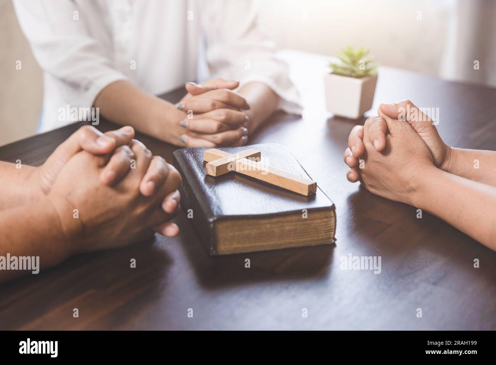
Input: Camera-to-white ceramic pot near (x=349, y=95) range in cm? Roughly is fine.
Output: ~106cm
Input: Does the camera see the black leather book cover near (x=240, y=189) from a shorter distance than the spot at pixel (x=332, y=186)? True or false?
Output: True
Input: dist the wooden cross near (x=255, y=170) to the white ceramic pot near (x=349, y=95) in cm? Roughly is fine.
Output: ~37cm
Input: How far off is the spot at pixel (x=332, y=186) from the black leather book cover near (x=240, y=189) in cm? Roughly is fine.
Output: ~15cm
Input: Estimate the camera's range to the spot at pixel (x=468, y=266). Use cm. Roughly is fine.
Output: ~68cm
Input: how far is the spot at pixel (x=15, y=197) from the spot at pixel (x=5, y=222) in real life
Use cm. Roughly is fine.
Output: ~6cm
